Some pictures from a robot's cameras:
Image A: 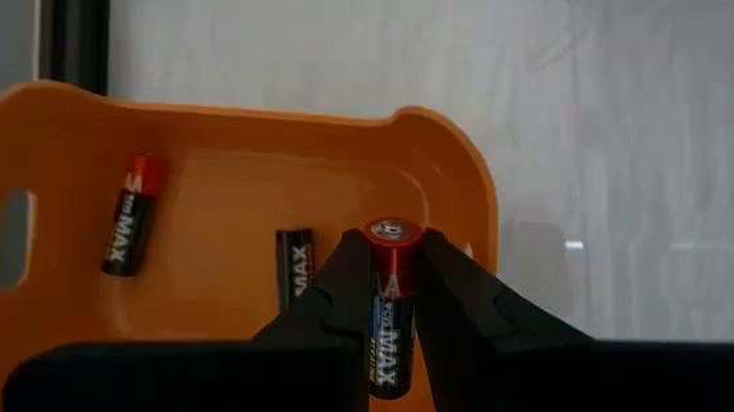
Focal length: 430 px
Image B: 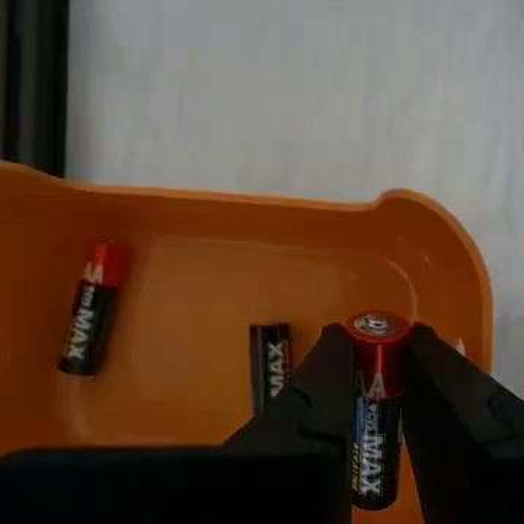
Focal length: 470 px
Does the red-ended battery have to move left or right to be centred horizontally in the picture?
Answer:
right
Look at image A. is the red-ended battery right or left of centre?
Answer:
left
